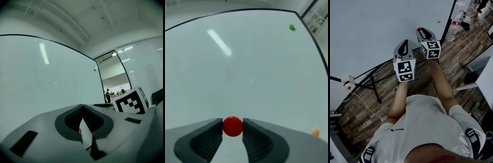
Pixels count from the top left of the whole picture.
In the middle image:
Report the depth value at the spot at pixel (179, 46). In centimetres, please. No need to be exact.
27 centimetres

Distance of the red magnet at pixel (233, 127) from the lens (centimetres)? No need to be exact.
10 centimetres

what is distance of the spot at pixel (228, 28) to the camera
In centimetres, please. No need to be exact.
29 centimetres

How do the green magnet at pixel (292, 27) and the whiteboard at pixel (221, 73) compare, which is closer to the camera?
the whiteboard

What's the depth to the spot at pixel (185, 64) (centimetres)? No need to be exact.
24 centimetres

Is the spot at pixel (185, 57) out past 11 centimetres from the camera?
yes

